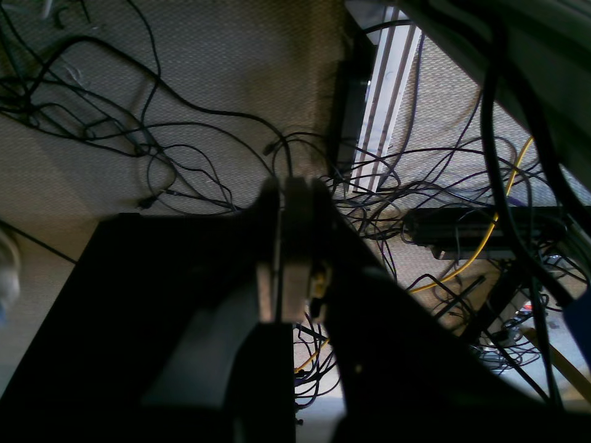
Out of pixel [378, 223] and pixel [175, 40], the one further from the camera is pixel [378, 223].
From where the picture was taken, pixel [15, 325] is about 119.9 cm away.
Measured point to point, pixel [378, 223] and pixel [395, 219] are 4.6 cm apart.
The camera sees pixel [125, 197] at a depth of 82.0 cm.
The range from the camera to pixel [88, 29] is 56.5 cm.
